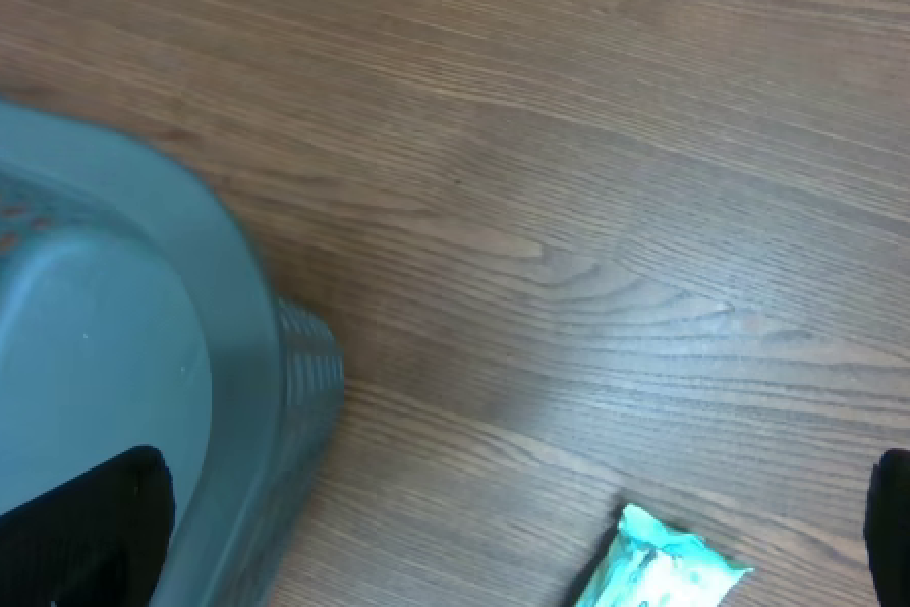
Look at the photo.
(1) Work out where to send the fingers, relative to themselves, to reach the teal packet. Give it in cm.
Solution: Right 9.0 centimeters, down 26.9 centimeters and forward 19.2 centimeters.
